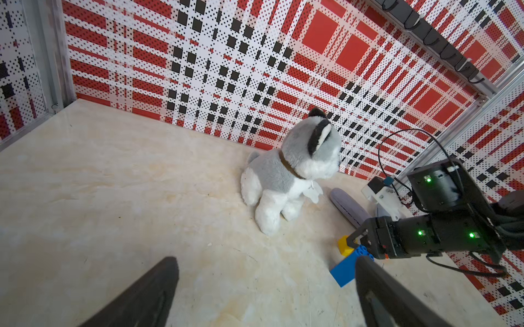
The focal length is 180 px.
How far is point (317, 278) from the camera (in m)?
0.348
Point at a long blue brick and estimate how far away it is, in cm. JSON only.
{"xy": [344, 270], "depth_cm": 34.7}
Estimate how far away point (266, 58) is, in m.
0.475
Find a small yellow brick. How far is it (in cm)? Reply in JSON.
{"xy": [346, 245], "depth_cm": 41.4}
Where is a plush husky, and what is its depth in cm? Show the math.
Location: (289, 176)
Opposite edges: (247, 205), (340, 137)
Size in the image = √((340 − 247)² + (205 − 137)²) = 115 px
Physical size ≈ 22.3 cm
Depth = focal length × physical size / size in the image = 180 × 22.3 / 115 = 34.9 cm
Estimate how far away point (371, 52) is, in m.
0.509
